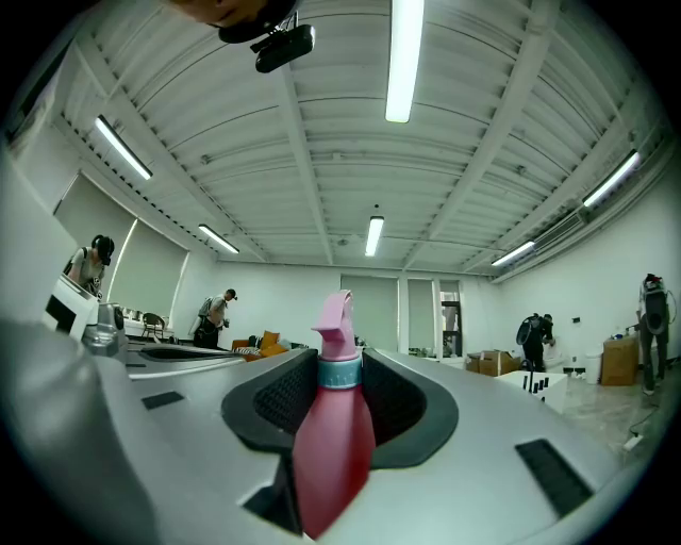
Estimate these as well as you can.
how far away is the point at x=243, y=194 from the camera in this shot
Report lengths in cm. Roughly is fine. Approximately 215 centimeters.
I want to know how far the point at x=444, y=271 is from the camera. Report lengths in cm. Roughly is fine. The depth is 396 centimeters.
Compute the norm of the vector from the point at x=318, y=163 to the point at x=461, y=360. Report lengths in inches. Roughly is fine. approx 210 inches
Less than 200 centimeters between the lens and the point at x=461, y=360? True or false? false
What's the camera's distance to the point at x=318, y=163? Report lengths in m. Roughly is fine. Estimated at 1.65 meters.
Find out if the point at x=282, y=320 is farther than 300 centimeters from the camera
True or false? true
